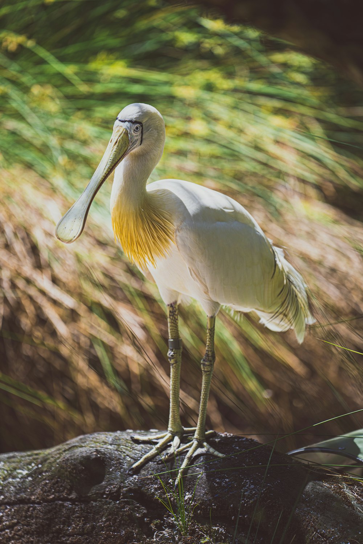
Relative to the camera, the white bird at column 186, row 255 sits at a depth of 1.4 m.
